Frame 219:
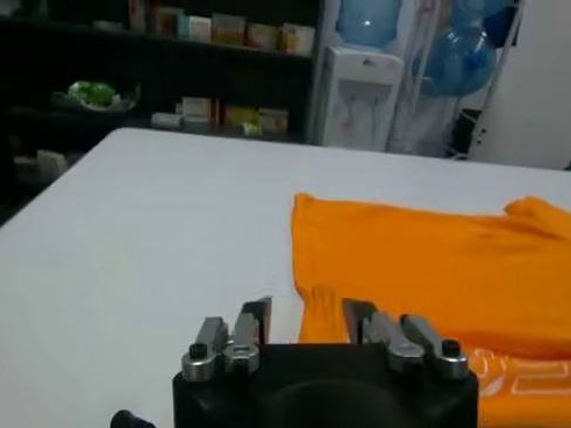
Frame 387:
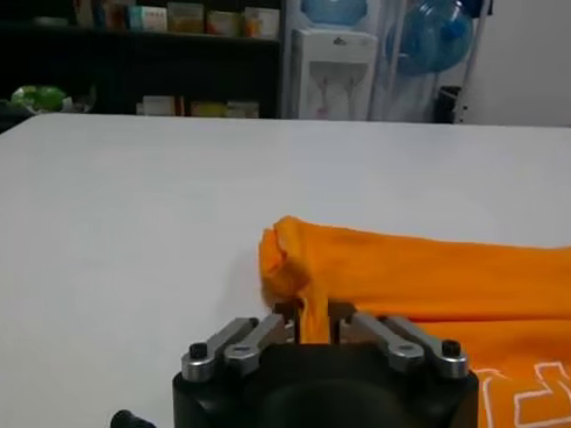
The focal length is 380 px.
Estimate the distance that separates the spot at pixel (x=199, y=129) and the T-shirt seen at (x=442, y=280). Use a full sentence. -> The straight-line distance between the spot at pixel (x=199, y=129) and the T-shirt seen at (x=442, y=280) is 0.39 metres.
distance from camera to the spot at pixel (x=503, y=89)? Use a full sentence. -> From where the picture was taken, the spot at pixel (x=503, y=89) is about 2.00 metres away.
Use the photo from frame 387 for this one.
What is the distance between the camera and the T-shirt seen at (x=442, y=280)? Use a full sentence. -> The camera's distance to the T-shirt seen at (x=442, y=280) comes out to 0.27 metres.
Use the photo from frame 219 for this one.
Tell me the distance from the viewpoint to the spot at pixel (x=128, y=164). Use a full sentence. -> In camera coordinates, the spot at pixel (x=128, y=164) has a depth of 0.57 metres.
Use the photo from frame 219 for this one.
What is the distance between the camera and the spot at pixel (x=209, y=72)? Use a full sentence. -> Along the camera's viewing axis, the spot at pixel (x=209, y=72) is 1.91 metres out.
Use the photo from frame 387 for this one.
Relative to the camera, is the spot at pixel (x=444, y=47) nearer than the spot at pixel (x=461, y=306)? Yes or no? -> no
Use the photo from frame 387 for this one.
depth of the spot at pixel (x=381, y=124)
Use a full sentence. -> The image puts the spot at pixel (x=381, y=124) at a depth of 0.61 metres.
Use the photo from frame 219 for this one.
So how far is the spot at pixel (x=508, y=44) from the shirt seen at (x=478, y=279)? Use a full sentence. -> The distance of the spot at pixel (x=508, y=44) from the shirt seen at (x=478, y=279) is about 1.55 metres.
